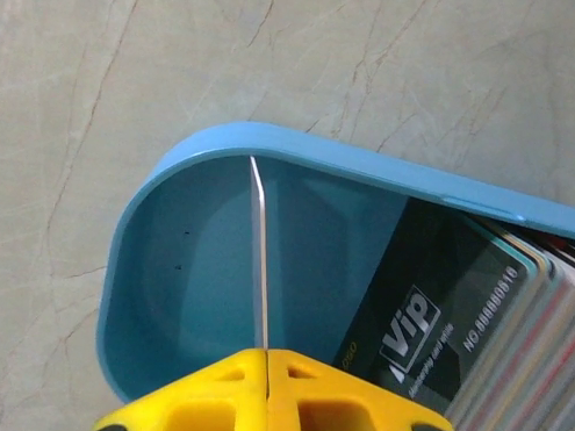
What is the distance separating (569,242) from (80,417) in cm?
20.4

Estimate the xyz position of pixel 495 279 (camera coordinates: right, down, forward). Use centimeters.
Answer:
(5.7, 1.8, 12.9)

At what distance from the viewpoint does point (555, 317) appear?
0.126 m

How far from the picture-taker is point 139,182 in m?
0.160

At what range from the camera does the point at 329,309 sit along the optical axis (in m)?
0.184

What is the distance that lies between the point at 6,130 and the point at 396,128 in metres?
0.134

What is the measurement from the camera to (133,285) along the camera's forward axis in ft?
0.522

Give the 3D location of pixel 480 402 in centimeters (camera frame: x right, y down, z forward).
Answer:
(5.6, 5.4, 13.6)

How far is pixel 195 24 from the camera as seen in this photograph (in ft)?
0.464

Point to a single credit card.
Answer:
(260, 263)

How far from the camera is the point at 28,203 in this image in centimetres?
15.9

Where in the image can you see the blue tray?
(156,187)

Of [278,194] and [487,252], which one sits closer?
[487,252]

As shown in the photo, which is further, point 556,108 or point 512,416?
point 556,108

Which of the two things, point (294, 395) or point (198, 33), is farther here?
point (198, 33)

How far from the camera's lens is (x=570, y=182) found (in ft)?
0.579

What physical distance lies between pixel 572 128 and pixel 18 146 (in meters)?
0.196

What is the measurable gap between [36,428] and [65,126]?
0.463ft

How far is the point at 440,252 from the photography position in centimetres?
14.9
